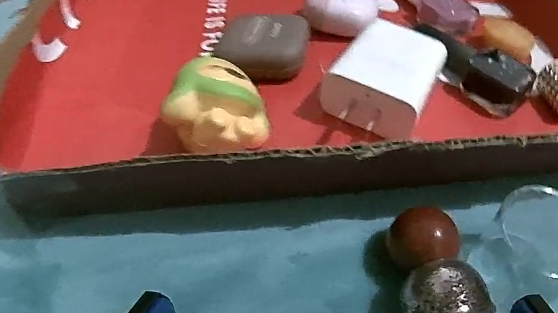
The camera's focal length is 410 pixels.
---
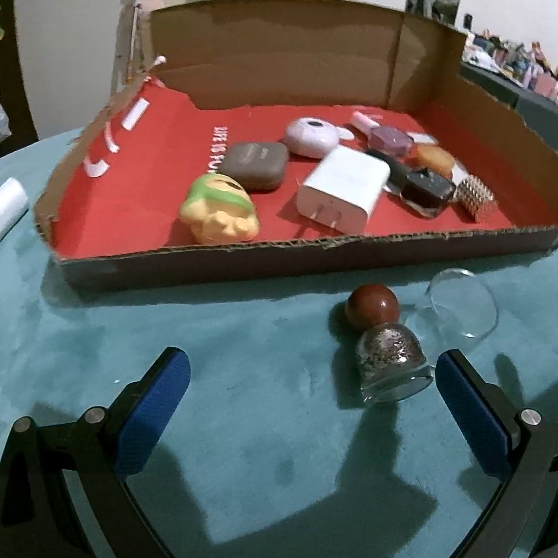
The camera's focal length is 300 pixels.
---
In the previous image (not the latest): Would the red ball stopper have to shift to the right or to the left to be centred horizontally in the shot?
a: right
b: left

b

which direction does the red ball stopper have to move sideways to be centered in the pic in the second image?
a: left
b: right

a

